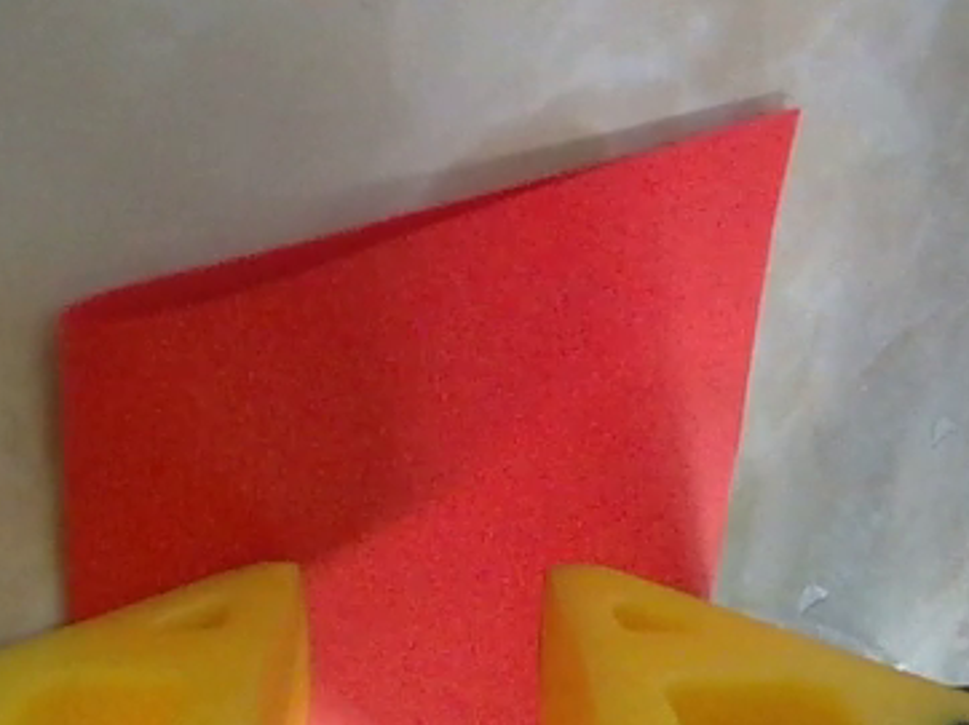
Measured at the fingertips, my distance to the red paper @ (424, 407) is 0.02 metres.
